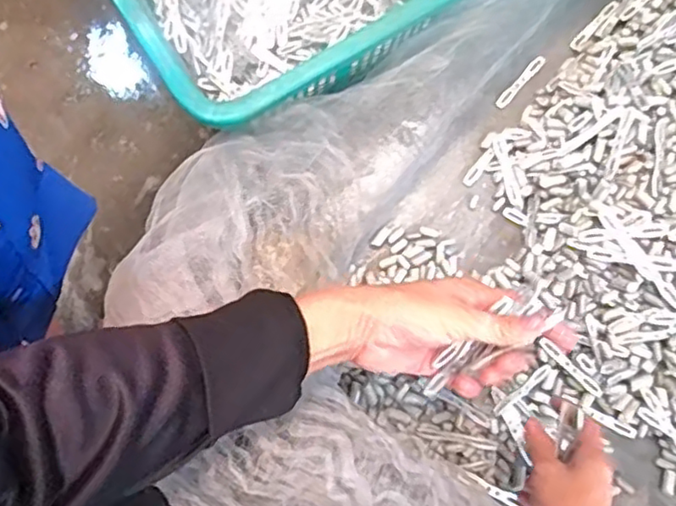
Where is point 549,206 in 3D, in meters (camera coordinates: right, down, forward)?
(0.194, -0.042, 0.579)

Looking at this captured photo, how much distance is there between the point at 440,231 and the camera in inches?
23.14

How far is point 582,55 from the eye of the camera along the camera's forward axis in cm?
62.4

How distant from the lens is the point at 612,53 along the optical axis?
0.614 m

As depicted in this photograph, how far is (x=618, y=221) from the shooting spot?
1.769ft

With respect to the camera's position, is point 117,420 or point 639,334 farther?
point 639,334

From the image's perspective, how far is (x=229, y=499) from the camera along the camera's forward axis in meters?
0.402

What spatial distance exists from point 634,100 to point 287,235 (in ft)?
1.144

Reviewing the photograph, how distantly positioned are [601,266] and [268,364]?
13.14 inches

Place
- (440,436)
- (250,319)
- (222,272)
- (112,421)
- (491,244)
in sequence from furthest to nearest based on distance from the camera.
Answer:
(491,244) → (440,436) → (222,272) → (250,319) → (112,421)

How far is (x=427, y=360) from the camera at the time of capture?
426 millimetres

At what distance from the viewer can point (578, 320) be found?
0.550 meters

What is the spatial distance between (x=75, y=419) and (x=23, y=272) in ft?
0.342

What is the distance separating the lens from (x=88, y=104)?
611 millimetres

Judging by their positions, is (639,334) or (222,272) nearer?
(222,272)

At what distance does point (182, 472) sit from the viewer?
40.5 centimetres

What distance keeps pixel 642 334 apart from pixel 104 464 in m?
0.439

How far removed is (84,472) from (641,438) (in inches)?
18.58

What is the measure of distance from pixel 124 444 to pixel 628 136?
0.485 meters

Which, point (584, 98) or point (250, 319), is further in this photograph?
point (584, 98)

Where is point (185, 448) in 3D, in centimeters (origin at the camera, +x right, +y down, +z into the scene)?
(-8.0, 10.3, 33.4)

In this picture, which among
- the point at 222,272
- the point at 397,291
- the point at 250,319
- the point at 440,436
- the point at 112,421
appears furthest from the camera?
the point at 440,436

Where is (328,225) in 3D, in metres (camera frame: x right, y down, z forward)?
(-0.008, -0.022, 0.511)
